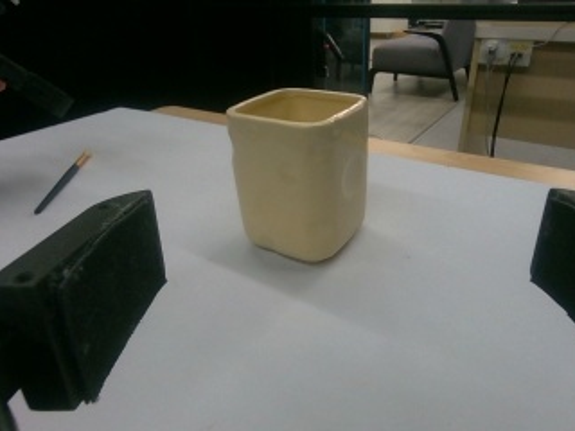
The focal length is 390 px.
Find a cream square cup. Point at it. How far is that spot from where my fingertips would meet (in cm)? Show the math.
Where the fingertips would meet: at (350, 238), depth ≈ 11.2 cm
Cream square cup: at (297, 128), depth ≈ 23.9 cm
Ahead = object depth - fingertip depth = 23.9 - 11.2 = 12.7 cm
Right of the fingertips ≈ -2.2 cm
Down from the fingertips ≈ -6.0 cm
Total distance = √(ahead² + right² + down²) = √(12.7² + (-2.2)² + (-6.0)²) = 14.2 cm
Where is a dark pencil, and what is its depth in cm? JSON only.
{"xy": [85, 155], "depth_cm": 50.7}
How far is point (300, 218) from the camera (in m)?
0.272
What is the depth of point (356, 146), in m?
0.278
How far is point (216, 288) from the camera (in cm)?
27.9
